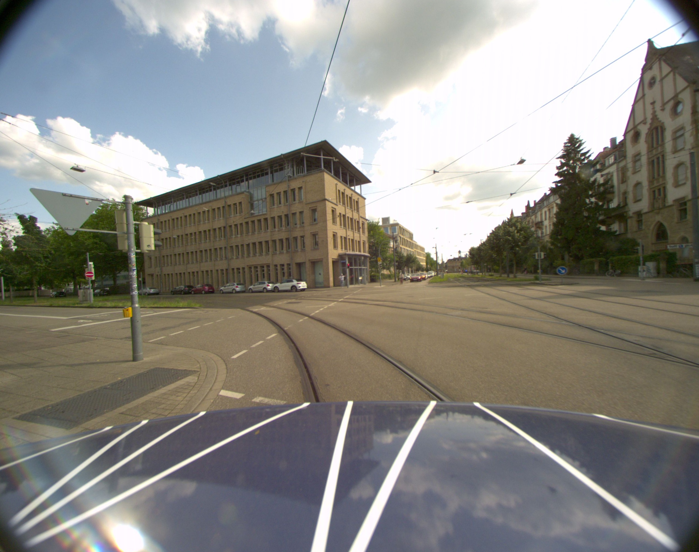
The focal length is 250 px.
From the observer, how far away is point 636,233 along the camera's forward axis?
30.4 m

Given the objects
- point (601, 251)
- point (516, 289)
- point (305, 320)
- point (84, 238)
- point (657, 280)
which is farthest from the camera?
point (601, 251)

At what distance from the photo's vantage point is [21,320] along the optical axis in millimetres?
14773

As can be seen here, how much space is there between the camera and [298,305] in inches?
573

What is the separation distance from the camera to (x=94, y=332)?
9.71 meters

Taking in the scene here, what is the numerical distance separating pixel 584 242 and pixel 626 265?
905 centimetres

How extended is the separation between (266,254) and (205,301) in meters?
14.5

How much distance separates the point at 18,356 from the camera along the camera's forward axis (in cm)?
617

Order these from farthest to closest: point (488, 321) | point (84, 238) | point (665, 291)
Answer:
point (665, 291) > point (488, 321) > point (84, 238)

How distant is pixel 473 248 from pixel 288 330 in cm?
7143

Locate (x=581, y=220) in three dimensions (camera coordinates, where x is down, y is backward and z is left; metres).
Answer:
(-7.96, -33.79, -31.74)

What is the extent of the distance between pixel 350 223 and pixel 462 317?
100 ft

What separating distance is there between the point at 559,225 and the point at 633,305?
3510 cm

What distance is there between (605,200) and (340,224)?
134 feet

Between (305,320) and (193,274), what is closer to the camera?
(305,320)

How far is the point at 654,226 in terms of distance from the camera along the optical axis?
27.9m

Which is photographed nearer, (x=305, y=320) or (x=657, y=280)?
(x=305, y=320)

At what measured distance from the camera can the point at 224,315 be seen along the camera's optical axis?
12319 millimetres

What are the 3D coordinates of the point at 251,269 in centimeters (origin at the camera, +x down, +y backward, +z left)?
(-138, -3746, 1512)

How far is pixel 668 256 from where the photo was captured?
2142 centimetres

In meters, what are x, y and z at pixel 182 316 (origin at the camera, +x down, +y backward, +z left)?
(1.94, -12.50, 8.57)

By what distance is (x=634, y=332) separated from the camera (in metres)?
5.75
